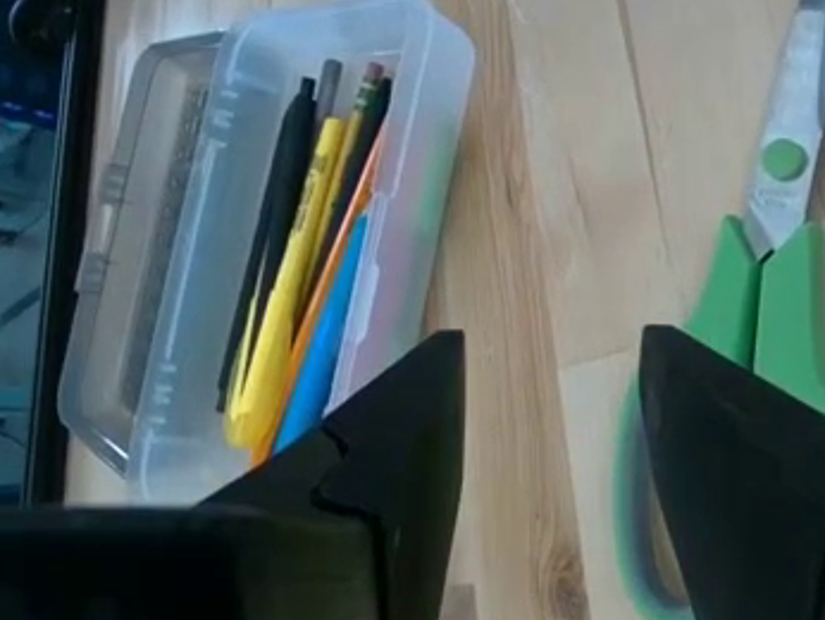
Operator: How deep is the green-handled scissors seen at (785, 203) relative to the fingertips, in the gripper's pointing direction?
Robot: 84 millimetres.
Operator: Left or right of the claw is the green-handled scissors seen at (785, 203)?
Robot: Right.
